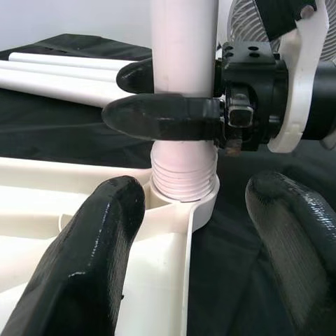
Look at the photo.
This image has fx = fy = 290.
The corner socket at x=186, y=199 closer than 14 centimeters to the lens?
no

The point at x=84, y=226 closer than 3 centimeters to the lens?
no

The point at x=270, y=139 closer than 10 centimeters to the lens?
no

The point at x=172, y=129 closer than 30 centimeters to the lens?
yes

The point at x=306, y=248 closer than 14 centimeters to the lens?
yes

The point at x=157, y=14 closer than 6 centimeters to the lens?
no

